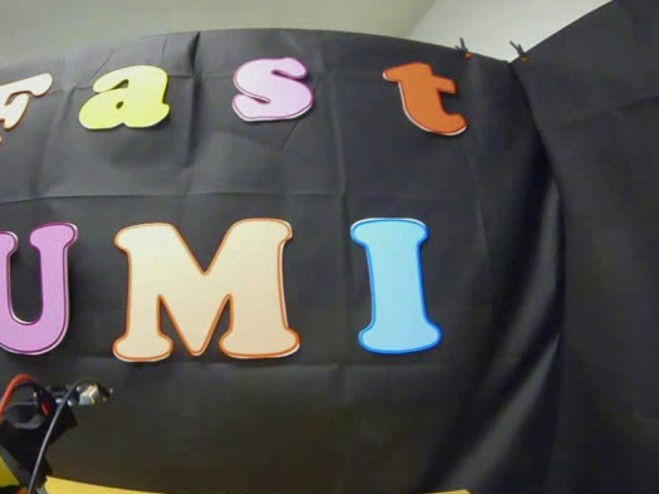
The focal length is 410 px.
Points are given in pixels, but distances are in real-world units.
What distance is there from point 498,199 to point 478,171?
92 millimetres

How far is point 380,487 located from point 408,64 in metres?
1.250

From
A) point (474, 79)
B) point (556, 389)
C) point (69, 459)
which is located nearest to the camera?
point (69, 459)

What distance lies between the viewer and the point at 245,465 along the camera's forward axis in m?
0.663

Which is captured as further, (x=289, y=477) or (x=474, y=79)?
(x=474, y=79)

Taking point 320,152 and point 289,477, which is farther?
point 320,152

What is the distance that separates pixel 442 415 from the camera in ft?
2.425

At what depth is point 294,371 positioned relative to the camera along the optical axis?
72.2cm

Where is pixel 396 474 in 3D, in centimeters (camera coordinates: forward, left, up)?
(69.9, -16.9, -51.3)

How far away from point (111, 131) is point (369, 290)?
2.578 ft

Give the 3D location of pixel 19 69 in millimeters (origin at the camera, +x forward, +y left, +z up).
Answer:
(1007, 1014, 839)

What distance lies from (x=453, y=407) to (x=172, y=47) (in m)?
1.345

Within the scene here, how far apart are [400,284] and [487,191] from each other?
36.1 centimetres

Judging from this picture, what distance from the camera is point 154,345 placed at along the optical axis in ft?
2.301

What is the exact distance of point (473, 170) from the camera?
943 millimetres

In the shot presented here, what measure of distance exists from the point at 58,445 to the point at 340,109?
1.140 metres

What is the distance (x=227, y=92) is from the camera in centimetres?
100.6

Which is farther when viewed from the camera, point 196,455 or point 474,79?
point 474,79

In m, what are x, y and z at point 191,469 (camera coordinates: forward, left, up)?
(0.647, 0.261, -0.502)

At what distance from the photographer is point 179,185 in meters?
0.868

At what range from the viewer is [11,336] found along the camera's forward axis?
64.3cm

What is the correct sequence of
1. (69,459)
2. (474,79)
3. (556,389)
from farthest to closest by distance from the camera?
(474,79), (556,389), (69,459)

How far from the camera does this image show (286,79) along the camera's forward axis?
3.404ft
